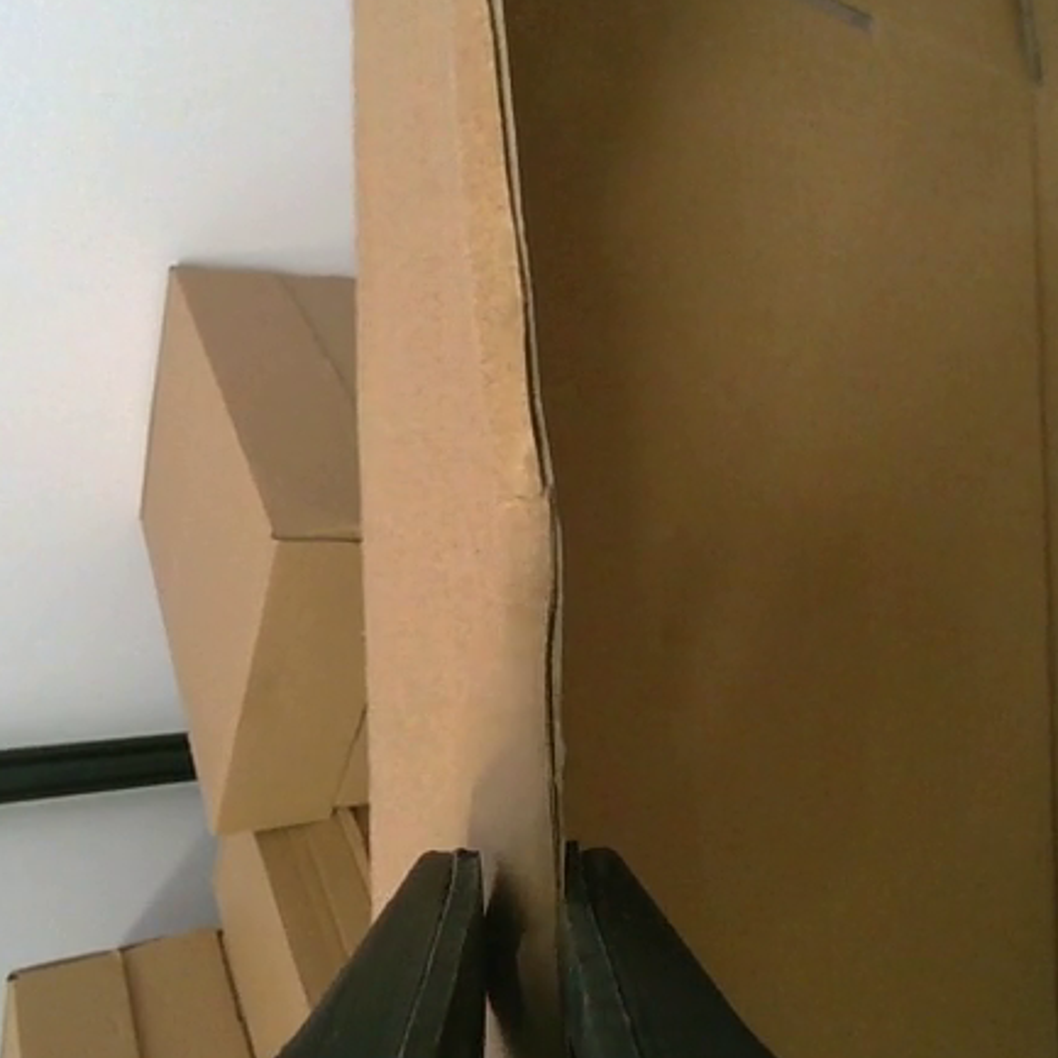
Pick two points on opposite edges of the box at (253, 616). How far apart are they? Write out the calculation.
Physical size ≈ 30.9 cm
Edge pixels: (244, 273), (259, 827)
Size in pixels = sqrt((259 - 244)^2 + (827 - 273)^2) = 554 px
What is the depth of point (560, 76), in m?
0.17
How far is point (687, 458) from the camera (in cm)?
18.3
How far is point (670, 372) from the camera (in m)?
0.18
